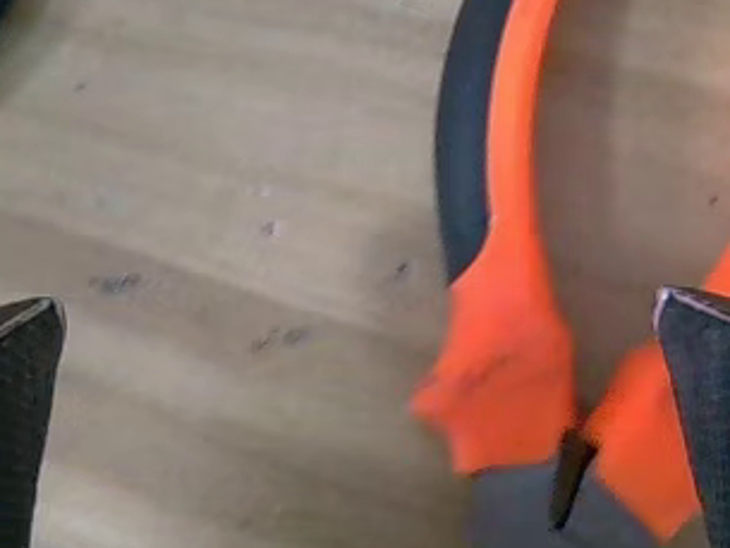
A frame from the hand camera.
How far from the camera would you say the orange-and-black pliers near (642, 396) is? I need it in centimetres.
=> 12.1 cm
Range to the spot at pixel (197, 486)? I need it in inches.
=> 5.5 in
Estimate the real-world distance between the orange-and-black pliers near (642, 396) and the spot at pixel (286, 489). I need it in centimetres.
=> 5.3 cm
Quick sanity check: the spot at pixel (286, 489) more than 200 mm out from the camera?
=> no
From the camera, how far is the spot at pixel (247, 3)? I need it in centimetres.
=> 15.4 cm
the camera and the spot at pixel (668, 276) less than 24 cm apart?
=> yes
